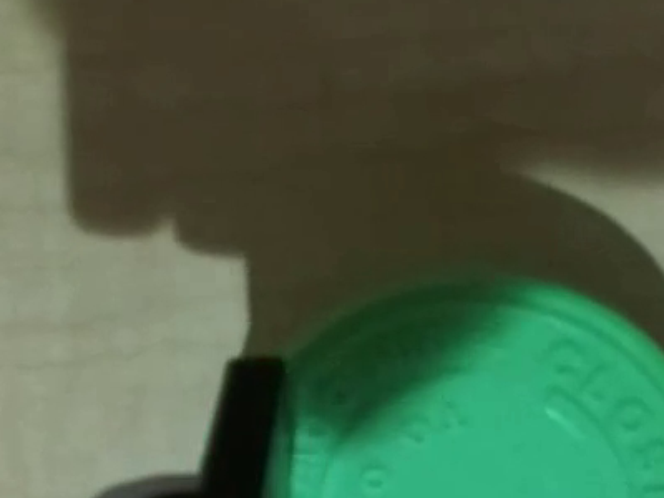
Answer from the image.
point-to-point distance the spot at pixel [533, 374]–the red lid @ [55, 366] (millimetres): not in this picture
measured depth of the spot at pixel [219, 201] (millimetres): 182
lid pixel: [512, 483]
